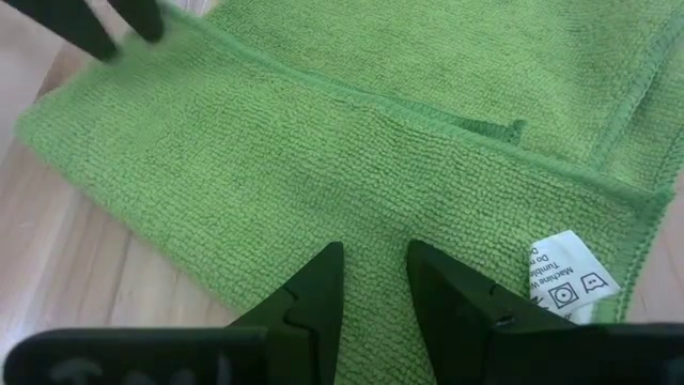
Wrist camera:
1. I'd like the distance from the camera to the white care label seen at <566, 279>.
Approx. 9.9 centimetres.
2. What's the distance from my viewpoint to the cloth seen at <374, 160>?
Approx. 12.6 centimetres.
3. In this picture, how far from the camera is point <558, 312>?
Approx. 9.5 centimetres.
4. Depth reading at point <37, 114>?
Approx. 16.1 centimetres.
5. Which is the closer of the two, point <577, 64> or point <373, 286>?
Point <373, 286>.
